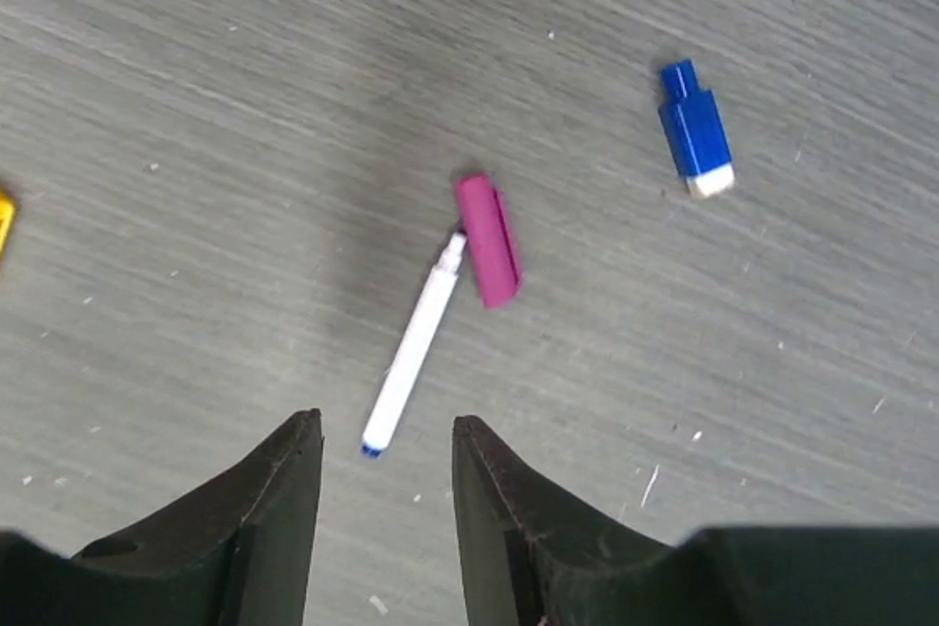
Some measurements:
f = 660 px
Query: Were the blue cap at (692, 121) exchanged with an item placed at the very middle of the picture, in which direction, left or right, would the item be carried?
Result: right
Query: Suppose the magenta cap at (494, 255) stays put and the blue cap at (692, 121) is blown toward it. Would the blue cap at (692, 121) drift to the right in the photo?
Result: no
